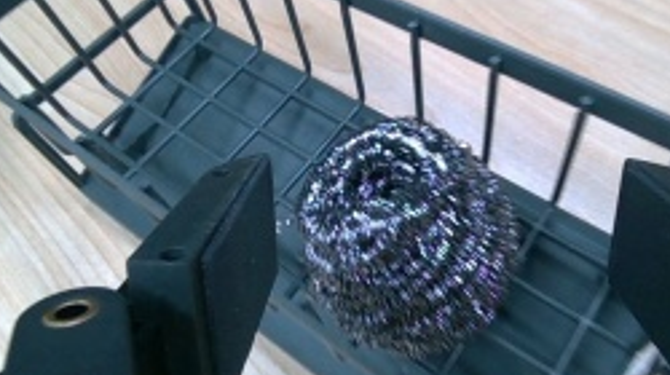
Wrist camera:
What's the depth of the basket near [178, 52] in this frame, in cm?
26

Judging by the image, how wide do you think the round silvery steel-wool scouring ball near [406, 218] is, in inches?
2

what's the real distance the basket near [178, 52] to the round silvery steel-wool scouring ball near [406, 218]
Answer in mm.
173

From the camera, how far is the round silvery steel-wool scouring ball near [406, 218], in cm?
14

